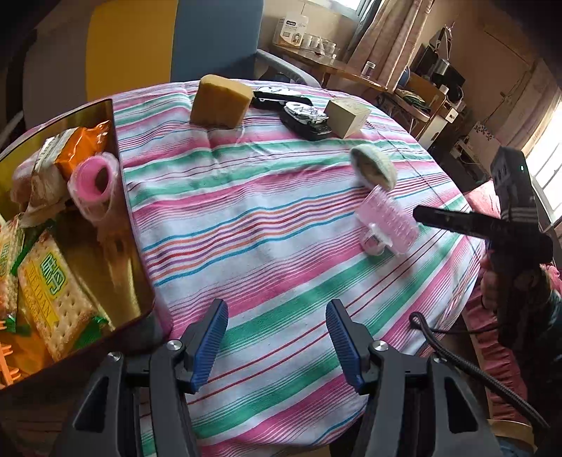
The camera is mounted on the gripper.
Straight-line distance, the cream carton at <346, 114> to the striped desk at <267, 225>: 23 cm.
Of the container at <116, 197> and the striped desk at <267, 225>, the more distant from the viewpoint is the striped desk.
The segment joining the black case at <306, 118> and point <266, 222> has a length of 19 cm.
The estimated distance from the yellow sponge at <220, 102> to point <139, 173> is 12 cm.
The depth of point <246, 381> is 11 cm.
